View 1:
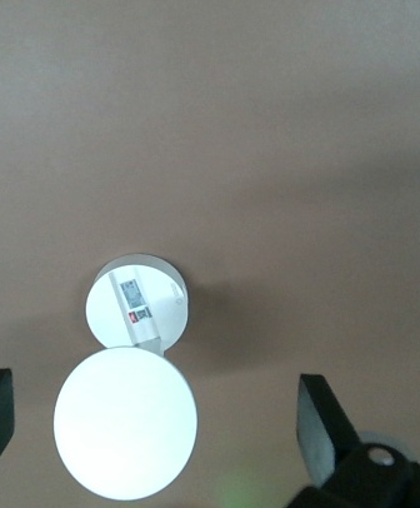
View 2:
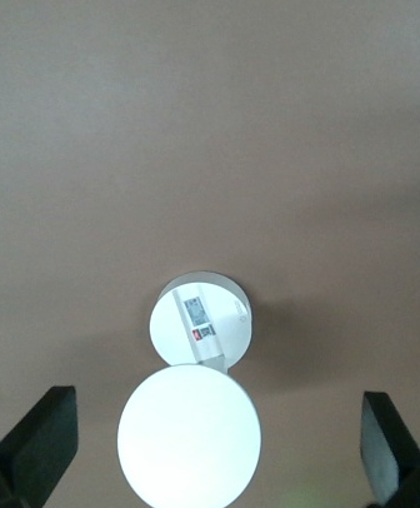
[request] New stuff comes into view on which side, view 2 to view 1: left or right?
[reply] Right
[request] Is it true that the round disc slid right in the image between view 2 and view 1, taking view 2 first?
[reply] No
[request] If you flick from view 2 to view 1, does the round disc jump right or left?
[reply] Left
